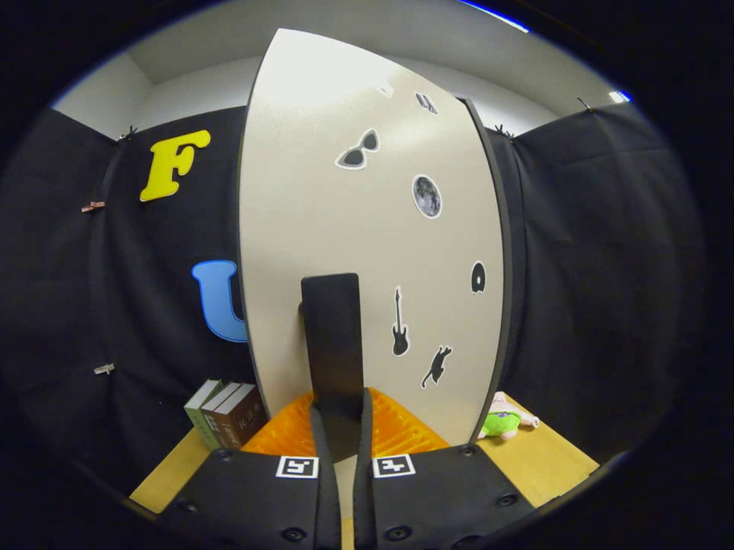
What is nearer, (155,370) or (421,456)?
(421,456)

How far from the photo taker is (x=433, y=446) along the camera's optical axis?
3.02 inches

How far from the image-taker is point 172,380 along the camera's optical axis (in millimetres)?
654

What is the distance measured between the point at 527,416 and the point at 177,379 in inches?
44.35

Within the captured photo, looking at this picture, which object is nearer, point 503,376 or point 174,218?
point 174,218

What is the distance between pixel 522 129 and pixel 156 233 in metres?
1.749

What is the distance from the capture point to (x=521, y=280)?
0.986 m

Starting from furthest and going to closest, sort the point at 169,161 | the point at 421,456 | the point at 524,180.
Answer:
the point at 524,180
the point at 169,161
the point at 421,456

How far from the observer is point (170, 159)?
1.913 ft

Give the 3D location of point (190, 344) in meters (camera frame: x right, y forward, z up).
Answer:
(-0.593, 0.665, -0.269)

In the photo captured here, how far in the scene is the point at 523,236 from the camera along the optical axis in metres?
0.980

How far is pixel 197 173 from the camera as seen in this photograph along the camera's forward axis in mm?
619

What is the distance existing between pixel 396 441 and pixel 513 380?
1264 millimetres

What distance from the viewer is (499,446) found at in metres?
0.400

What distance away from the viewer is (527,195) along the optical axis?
3.056 feet

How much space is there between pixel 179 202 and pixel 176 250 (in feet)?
0.610

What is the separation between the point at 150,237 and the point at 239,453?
0.904 metres

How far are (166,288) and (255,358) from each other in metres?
0.800

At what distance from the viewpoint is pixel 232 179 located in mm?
641

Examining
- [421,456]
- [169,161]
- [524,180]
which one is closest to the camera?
[421,456]

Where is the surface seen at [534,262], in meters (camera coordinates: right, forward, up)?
(0.749, 0.942, 0.073)

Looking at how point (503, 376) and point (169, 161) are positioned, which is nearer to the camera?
point (169, 161)

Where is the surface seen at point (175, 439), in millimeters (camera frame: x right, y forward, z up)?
(-819, 599, -824)
